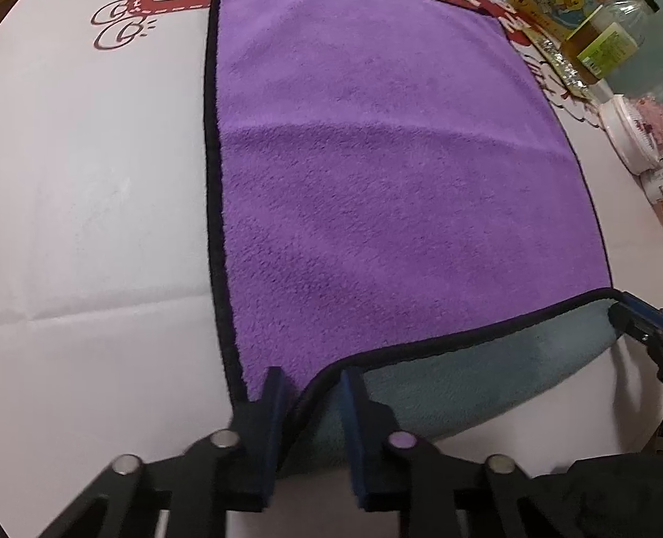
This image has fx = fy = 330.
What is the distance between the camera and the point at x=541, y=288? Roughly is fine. 0.17 m
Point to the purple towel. x=378, y=169
